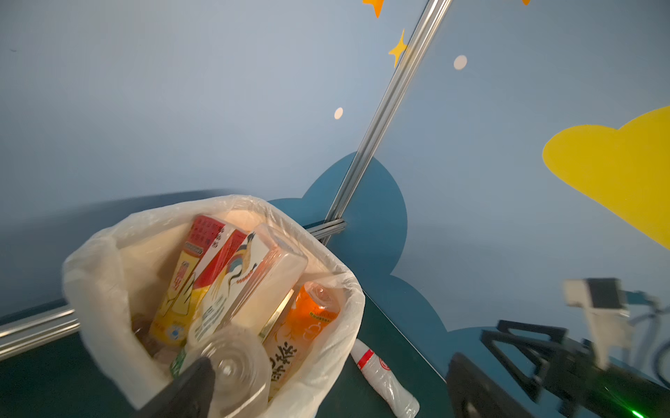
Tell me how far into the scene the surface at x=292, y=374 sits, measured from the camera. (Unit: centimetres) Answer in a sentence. The surface at x=292, y=374 lies at roughly 28.8 cm from the camera.
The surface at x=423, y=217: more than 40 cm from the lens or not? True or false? true
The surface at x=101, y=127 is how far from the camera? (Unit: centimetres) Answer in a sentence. The surface at x=101, y=127 has a depth from the camera of 25.4 cm.
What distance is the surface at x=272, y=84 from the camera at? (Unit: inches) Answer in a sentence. Measured from the camera, the surface at x=272, y=84 is 14.1 in away.
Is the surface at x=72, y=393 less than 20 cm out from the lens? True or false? false
